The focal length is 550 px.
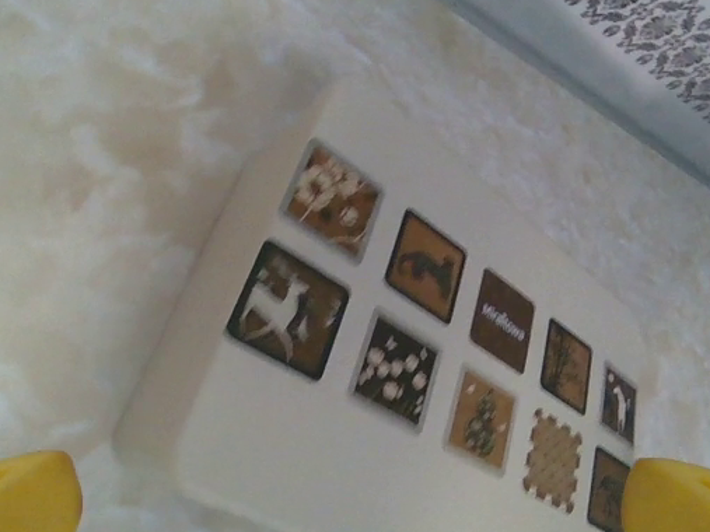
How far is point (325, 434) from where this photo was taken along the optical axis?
0.189 metres

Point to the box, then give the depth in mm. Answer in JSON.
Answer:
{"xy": [328, 461], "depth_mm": 187}

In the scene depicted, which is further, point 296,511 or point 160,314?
point 160,314

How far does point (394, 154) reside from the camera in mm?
239

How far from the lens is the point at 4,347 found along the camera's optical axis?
0.210 m

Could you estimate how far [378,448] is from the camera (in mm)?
200

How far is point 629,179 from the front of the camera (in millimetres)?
561

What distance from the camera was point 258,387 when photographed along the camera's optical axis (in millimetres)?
178

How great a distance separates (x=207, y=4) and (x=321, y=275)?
0.191 metres

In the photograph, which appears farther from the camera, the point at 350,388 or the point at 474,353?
the point at 474,353

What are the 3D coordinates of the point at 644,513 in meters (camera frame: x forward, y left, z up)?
(0.088, -0.047, -0.040)

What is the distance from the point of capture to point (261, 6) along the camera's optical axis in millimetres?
326

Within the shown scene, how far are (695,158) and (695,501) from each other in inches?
29.57

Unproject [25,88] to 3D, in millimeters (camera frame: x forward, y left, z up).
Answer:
(237, 143, 77)

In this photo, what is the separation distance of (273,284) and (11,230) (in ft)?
0.386

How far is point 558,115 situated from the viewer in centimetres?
50.3

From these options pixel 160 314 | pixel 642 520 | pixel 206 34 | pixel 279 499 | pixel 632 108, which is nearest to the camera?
pixel 642 520

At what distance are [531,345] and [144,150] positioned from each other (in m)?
0.208
